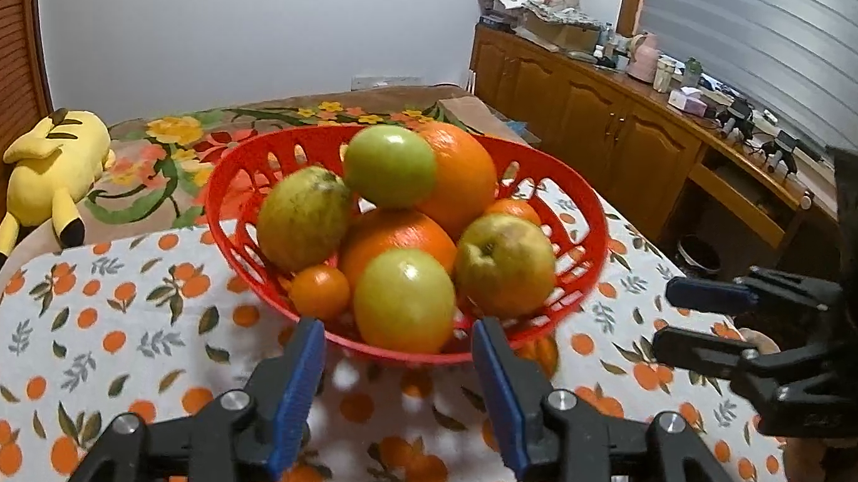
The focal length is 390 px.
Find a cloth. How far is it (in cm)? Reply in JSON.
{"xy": [109, 325], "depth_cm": 22.3}
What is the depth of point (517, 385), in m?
0.082
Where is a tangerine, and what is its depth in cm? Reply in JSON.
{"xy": [319, 292], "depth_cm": 20.6}
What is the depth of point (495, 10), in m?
1.930
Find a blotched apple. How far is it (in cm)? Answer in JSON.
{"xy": [505, 265], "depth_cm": 19.0}
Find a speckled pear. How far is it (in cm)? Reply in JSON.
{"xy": [304, 218], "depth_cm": 21.0}
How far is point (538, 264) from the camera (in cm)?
19.3
